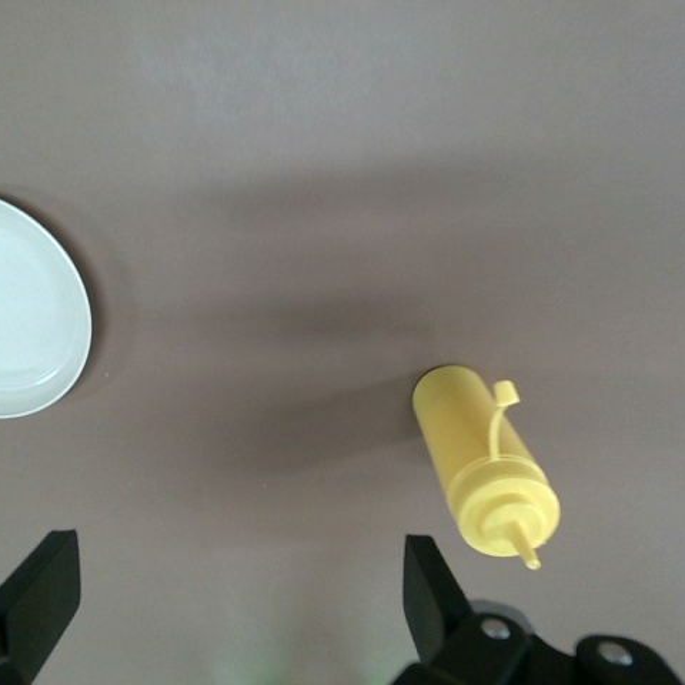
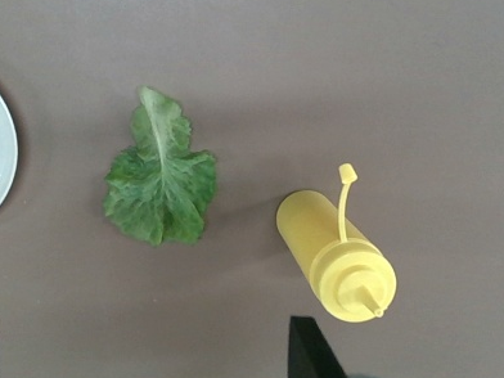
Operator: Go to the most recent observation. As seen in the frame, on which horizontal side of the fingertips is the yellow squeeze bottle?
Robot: right
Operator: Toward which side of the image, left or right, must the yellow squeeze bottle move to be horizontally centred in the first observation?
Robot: left
